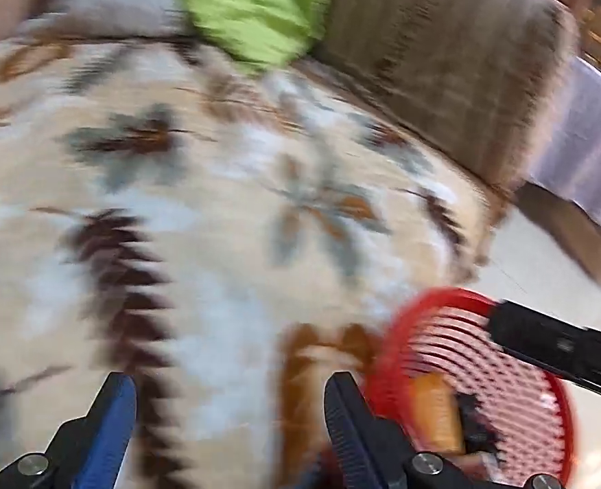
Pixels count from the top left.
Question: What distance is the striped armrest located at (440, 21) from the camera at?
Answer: 0.598m.

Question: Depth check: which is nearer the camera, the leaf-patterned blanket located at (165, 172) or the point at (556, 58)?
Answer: The leaf-patterned blanket located at (165, 172).

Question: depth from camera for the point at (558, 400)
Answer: 0.323m.

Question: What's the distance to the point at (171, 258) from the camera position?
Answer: 0.275m.

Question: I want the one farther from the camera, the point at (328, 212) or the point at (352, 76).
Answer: The point at (352, 76).

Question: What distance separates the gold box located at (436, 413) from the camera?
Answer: 0.358m.

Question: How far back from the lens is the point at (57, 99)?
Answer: 0.359m.

